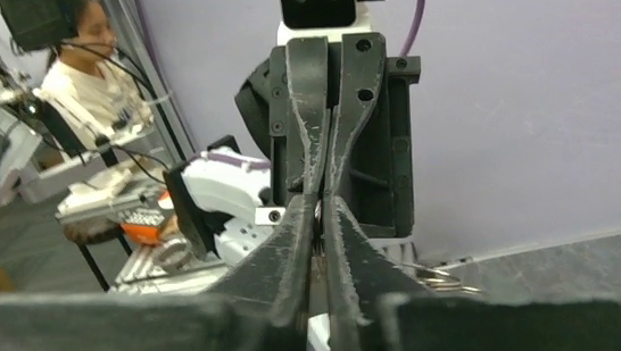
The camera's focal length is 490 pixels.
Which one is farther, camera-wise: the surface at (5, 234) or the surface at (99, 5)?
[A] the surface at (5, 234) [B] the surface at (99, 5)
A
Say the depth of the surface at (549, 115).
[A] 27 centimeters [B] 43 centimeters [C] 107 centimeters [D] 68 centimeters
D
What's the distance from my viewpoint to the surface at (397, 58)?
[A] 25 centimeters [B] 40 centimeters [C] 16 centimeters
A
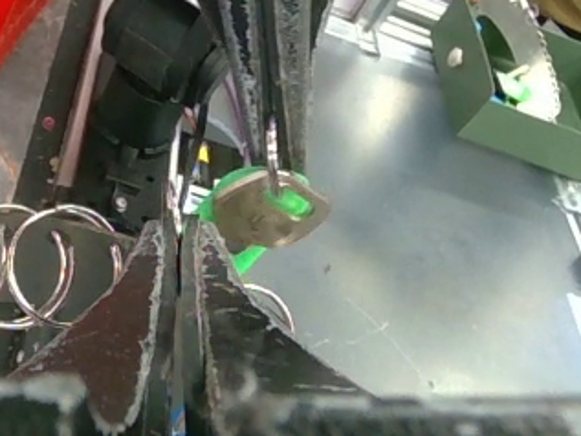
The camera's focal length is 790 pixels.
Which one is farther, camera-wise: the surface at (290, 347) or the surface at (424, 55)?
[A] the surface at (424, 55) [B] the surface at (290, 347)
A
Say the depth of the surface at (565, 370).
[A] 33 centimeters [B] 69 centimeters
B
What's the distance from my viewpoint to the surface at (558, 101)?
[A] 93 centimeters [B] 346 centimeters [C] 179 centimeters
A
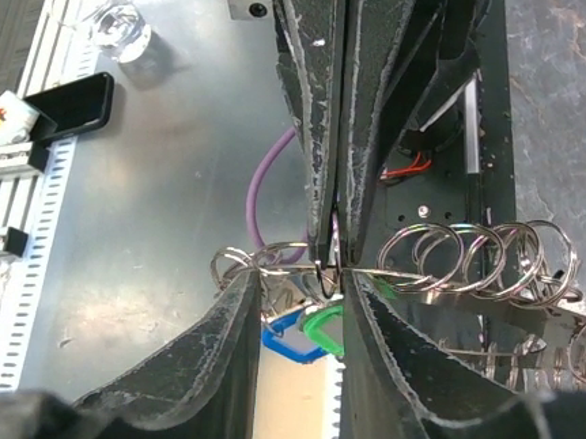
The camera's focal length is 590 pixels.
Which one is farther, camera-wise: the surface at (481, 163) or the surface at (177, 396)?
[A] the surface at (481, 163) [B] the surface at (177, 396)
A
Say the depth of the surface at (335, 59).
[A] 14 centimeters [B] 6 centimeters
A
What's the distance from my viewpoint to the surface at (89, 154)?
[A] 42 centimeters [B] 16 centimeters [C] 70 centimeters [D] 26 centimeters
C
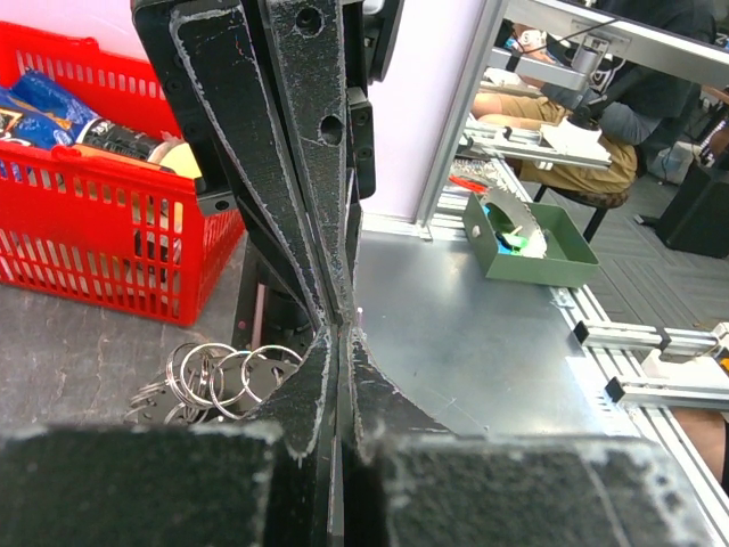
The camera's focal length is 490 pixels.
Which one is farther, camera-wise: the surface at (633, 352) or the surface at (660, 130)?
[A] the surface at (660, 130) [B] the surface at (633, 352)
A
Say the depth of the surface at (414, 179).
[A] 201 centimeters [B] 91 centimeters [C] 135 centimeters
B
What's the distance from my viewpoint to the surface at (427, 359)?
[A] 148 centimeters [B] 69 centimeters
B
